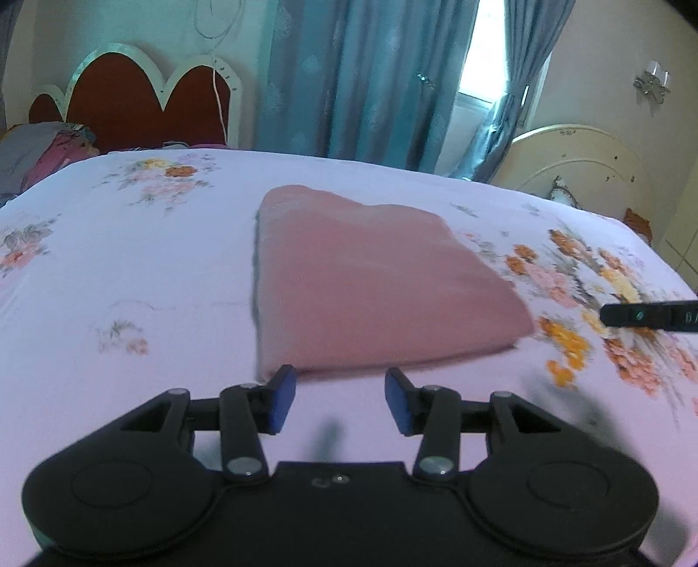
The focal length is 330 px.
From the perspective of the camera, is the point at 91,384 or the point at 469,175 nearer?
the point at 91,384

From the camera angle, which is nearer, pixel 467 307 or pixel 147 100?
pixel 467 307

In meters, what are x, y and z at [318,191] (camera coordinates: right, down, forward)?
(-0.031, -0.133, 0.403)

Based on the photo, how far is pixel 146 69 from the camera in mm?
1011

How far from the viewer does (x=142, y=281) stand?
258 mm

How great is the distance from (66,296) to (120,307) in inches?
2.59

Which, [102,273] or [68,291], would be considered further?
[102,273]

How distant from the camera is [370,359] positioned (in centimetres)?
20.8

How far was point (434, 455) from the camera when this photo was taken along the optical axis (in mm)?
64

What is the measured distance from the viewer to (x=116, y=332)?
0.206 metres

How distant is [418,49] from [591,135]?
1163 mm

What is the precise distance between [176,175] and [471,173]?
1.376 metres

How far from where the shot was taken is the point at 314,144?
1328mm

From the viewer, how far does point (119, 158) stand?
519 mm

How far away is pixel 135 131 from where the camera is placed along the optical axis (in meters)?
1.166

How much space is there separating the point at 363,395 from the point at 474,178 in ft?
4.980

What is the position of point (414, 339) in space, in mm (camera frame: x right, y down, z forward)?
(52, 32, 225)
